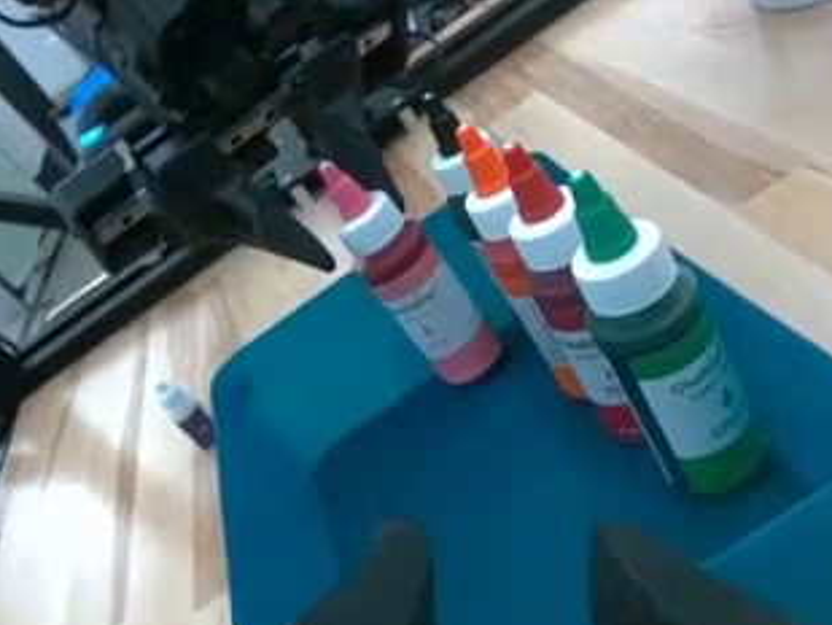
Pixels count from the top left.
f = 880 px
Query: Quick check: width of the green-capped bottle?
Result: 3 cm
Query: Tell me the distance from the viewpoint to the cap at (537, 192).
Result: 28 cm
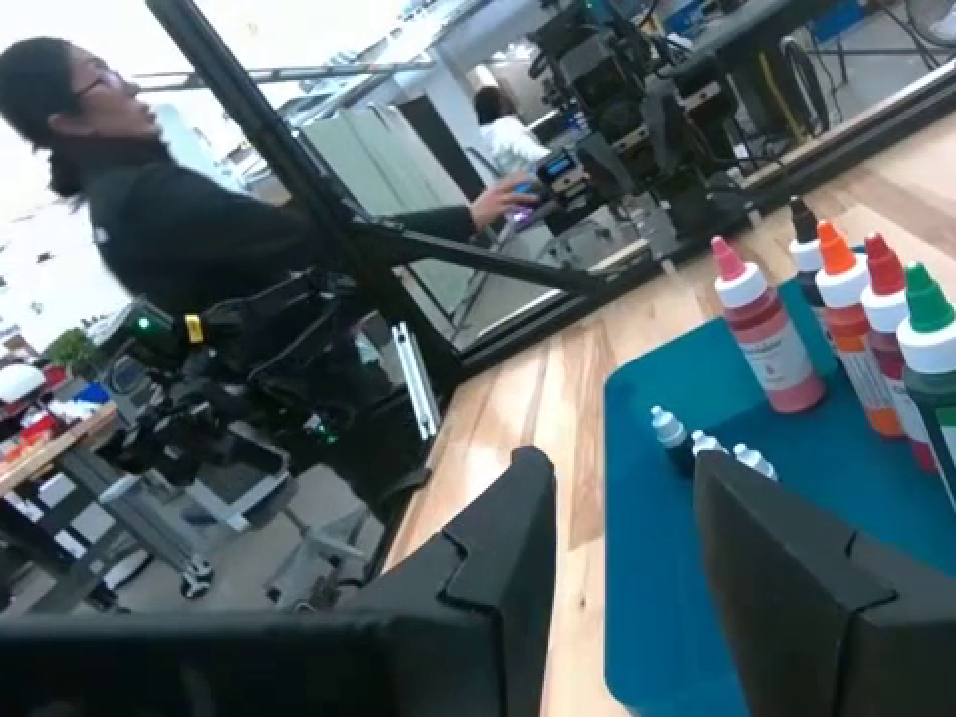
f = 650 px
Query: Quick check: width of the pink-labelled bottle at (757, 319)?
Result: 3 cm
Query: Tell me the distance from the viewpoint to the orange bottle at (843, 279).
Result: 31 cm
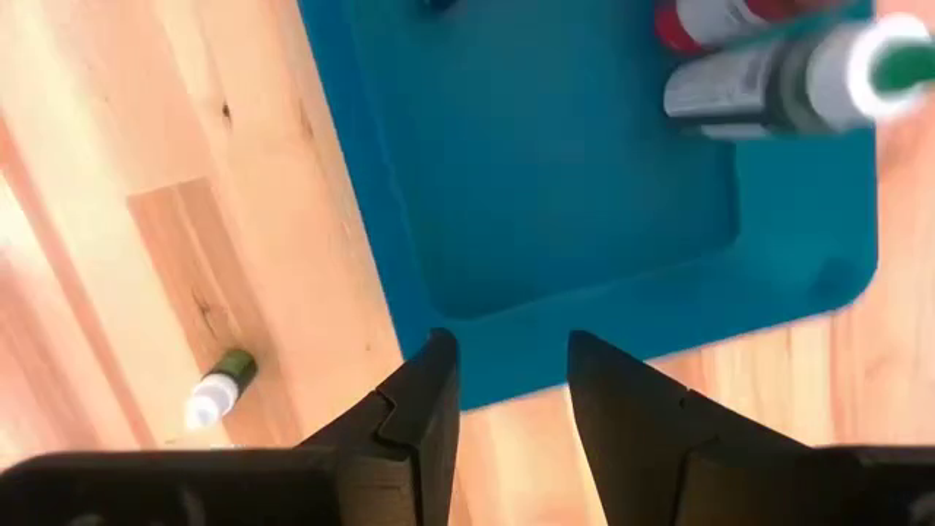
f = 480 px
Query: Quick check: width of the tiny white-capped bottle at (219, 389)?
Result: 2 cm
Query: Tell me the distance from the viewpoint to the pink-labelled bottle at (699, 24).
Result: 18 cm
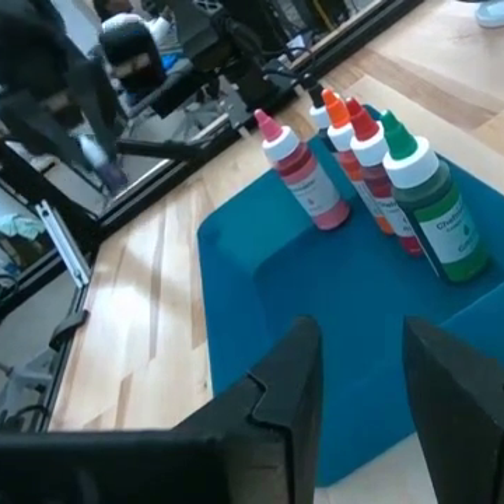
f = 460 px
Query: Tell me the distance from the viewpoint to the white cap at (409, 172).
Result: 24 cm
